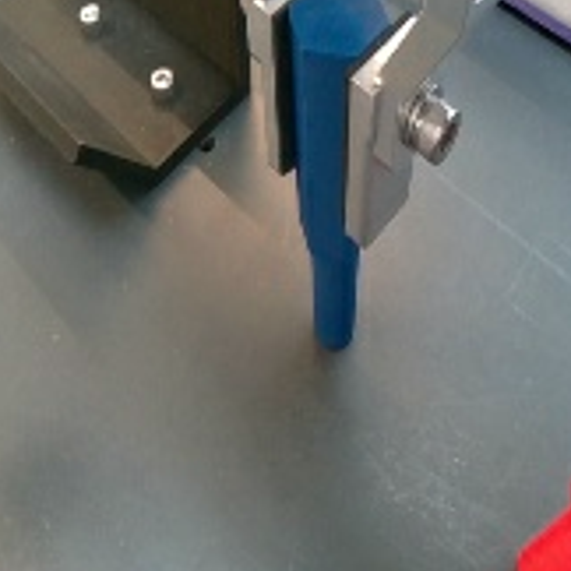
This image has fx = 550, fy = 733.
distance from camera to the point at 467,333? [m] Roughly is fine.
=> Depth: 0.20 metres.
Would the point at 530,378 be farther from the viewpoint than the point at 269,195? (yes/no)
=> No.
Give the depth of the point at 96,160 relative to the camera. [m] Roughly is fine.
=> Close to 0.20 metres.
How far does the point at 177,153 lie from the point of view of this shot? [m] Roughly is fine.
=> 0.23 metres from the camera.
